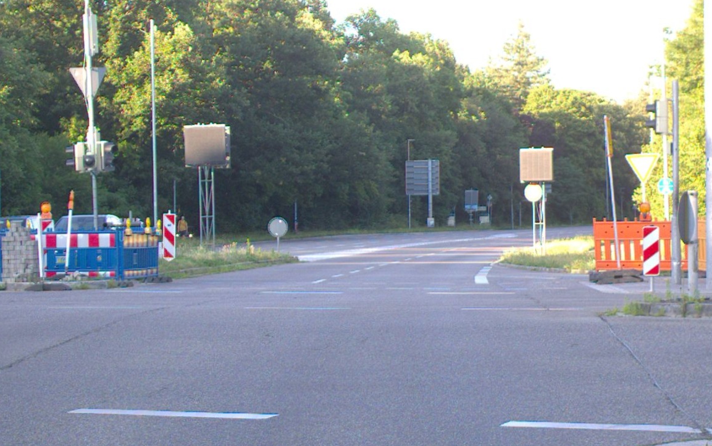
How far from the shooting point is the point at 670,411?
14030 millimetres

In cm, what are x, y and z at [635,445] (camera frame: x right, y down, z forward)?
(164, 129, 1237)

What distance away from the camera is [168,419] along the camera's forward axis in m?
14.0

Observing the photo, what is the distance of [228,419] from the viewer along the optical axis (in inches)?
548

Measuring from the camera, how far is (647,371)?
16.8 metres

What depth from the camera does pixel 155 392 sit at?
621 inches

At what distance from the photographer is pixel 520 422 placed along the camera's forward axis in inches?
533

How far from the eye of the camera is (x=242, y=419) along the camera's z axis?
548 inches

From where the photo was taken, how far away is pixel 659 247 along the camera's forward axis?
108 feet

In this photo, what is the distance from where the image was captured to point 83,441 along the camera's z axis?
12.9 m

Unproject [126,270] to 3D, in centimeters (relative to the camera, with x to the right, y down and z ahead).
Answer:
(-431, 88, 3992)
